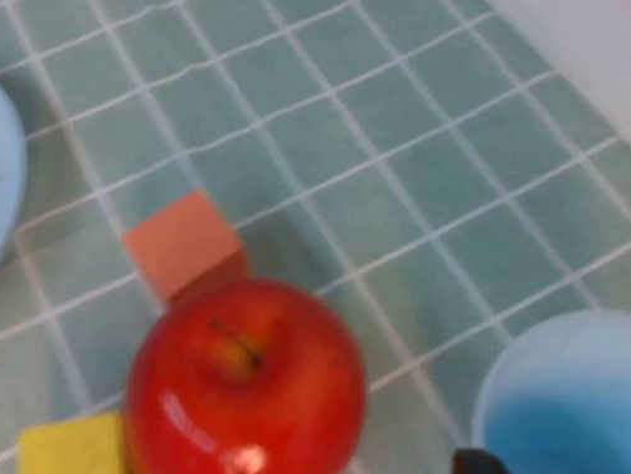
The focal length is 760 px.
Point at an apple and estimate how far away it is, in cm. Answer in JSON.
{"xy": [247, 398], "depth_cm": 24.7}
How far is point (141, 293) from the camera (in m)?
0.348
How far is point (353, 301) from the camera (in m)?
0.346
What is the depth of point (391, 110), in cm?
40.2
